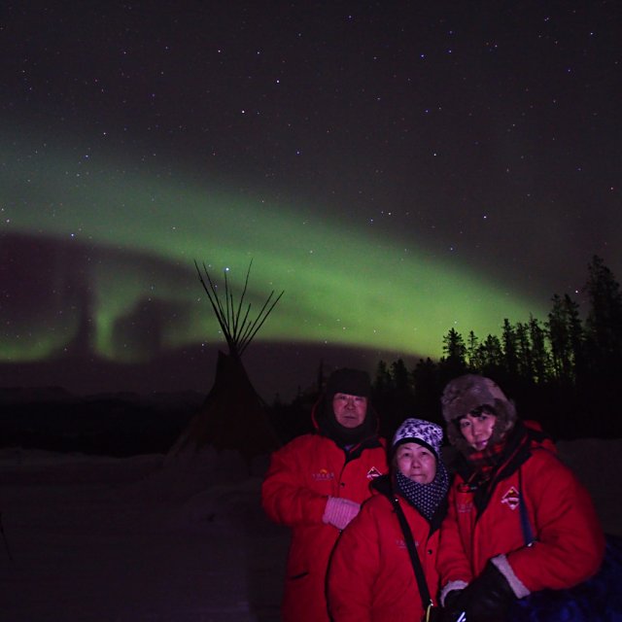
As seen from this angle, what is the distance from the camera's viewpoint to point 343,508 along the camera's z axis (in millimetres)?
2348

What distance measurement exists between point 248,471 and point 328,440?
10.9 metres

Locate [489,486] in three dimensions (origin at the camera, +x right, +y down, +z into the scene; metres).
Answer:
(0.54, 0.53, 1.87)

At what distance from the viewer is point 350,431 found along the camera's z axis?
272 cm

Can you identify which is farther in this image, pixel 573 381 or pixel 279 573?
pixel 573 381

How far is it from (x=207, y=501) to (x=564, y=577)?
9232 millimetres

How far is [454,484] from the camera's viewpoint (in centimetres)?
210

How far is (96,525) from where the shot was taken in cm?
981

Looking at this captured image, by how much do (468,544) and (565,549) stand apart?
37 centimetres

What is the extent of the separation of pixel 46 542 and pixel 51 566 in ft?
5.55

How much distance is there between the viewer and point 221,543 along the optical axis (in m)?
8.22

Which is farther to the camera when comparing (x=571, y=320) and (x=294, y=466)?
(x=571, y=320)

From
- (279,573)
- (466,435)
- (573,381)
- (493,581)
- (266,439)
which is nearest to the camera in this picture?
(493,581)

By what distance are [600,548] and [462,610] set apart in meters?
0.40

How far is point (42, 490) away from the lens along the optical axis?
599 inches

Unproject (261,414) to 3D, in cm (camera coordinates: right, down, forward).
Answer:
(-114, 241, 1448)

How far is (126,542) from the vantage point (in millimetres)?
8188

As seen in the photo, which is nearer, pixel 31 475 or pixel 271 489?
pixel 271 489

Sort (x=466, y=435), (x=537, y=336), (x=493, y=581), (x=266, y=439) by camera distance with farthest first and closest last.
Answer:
1. (x=537, y=336)
2. (x=266, y=439)
3. (x=466, y=435)
4. (x=493, y=581)

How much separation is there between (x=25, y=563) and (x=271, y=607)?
10.8ft

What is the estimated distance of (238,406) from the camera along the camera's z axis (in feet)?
47.1

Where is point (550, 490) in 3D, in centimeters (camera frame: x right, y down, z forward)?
(66, 49, 172)

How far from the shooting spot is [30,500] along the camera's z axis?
43.4ft
